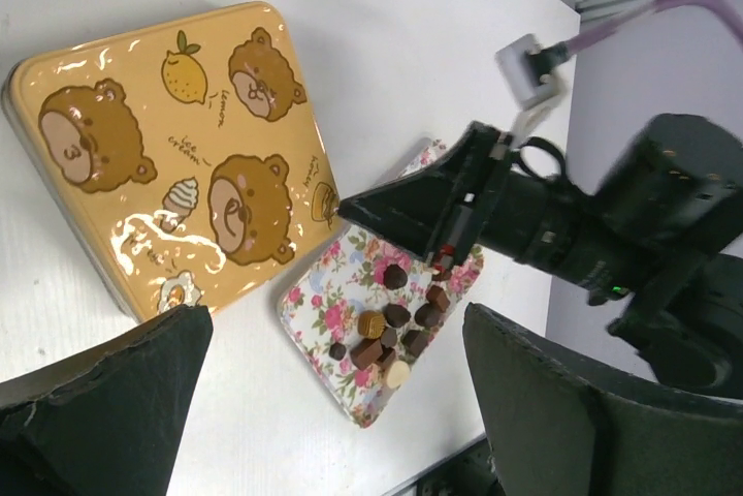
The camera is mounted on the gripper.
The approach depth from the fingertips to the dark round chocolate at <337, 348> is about 142 mm.
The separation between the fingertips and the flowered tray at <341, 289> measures 322 mm.
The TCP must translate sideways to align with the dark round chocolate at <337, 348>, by 3 mm right.
